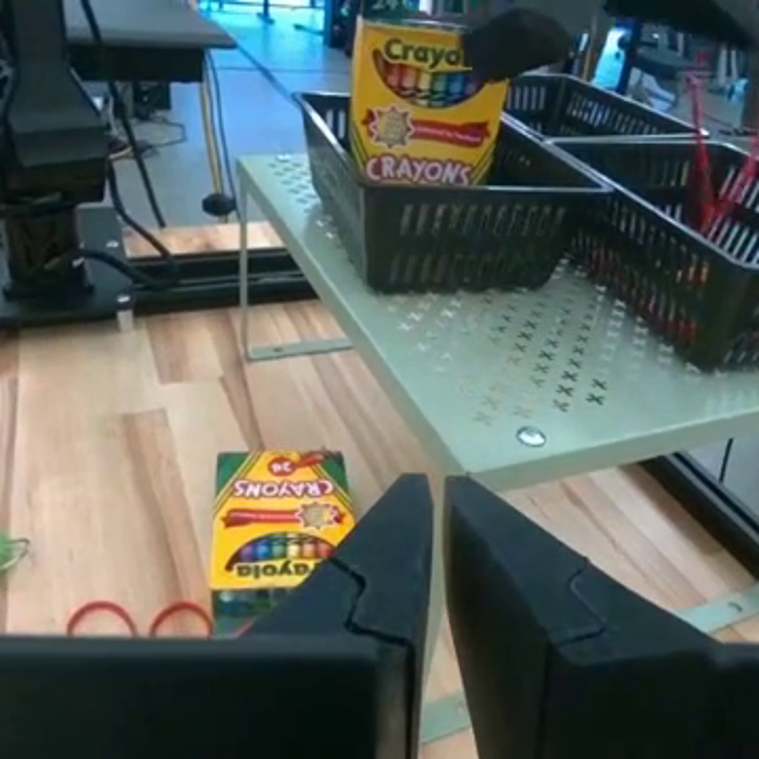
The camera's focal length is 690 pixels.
1. Should an alarm that triggers when the green coil is left of the gripper in the camera view stay silent?
no
2. Shifting the gripper to the camera's right: is that moving closer to the green coil?
no
